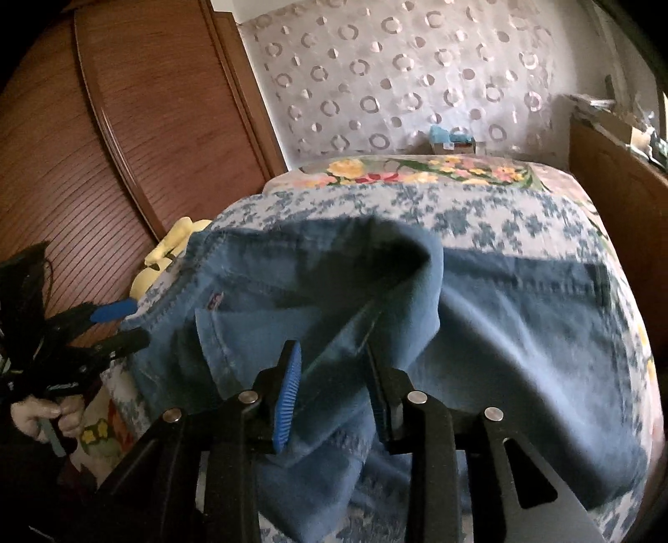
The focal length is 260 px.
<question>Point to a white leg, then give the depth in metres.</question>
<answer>I don't see the white leg anywhere in the frame.</answer>
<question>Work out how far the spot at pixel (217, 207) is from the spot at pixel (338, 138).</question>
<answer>It's about 1.358 metres.</answer>
